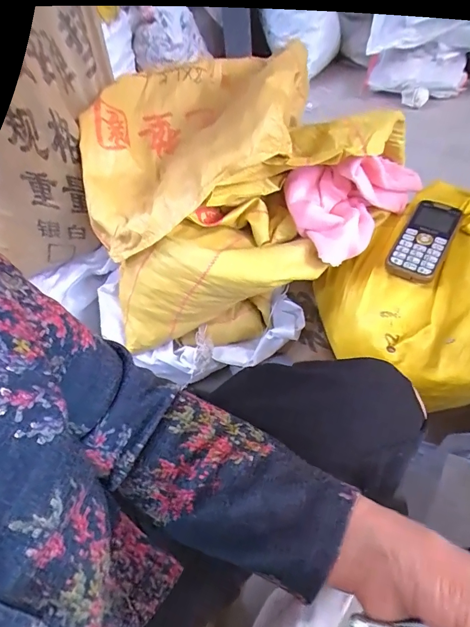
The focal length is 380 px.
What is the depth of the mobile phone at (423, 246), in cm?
49.5
